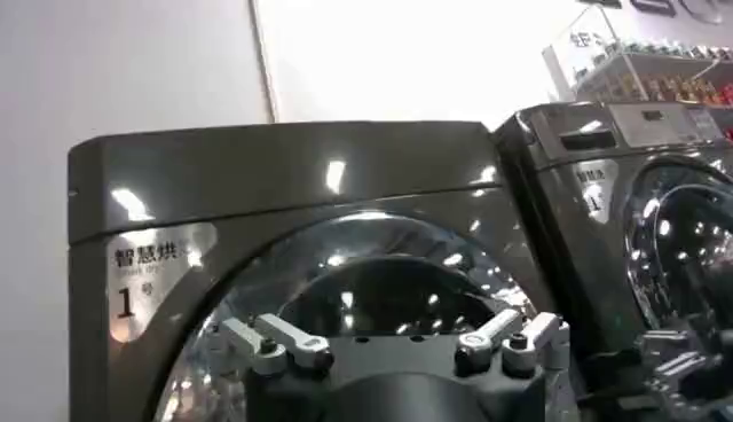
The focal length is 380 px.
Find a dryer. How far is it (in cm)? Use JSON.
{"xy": [227, 219], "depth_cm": 46.4}
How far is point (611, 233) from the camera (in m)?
0.67
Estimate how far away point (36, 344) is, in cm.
91.0
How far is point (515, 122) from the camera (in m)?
0.73
